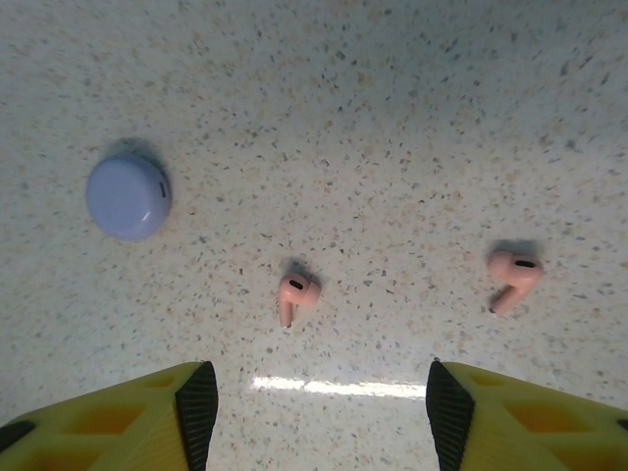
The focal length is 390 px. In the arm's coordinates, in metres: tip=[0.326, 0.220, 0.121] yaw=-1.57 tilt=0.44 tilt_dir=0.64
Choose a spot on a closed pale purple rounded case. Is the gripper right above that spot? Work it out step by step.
Closed pale purple rounded case: pixel (128, 196)
Where the gripper would land: (377, 283)
Error right in the image: about -0.132 m
Error up in the image: about 0.046 m
Image right, in the arm's axes = (cos(yaw), sin(yaw)) = (cos(-1.57), sin(-1.57)) = (0.001, -1.000)
Image up, in the arm's axes = (-sin(yaw), cos(yaw)) = (1.000, 0.001)
Move = error right * image right + error up * image up = -0.132 * (0.001, -1.000) + 0.046 * (1.000, 0.001) = (0.046, 0.132) m
Goal = tip + move = (0.326, 0.220) + (0.046, 0.132) = (0.372, 0.352) m
Distance to move = sqrt(0.046^2 + 0.132^2) = 0.140 m
Lined up (within 0.02 m)? 0.140 >= 0.02, so no
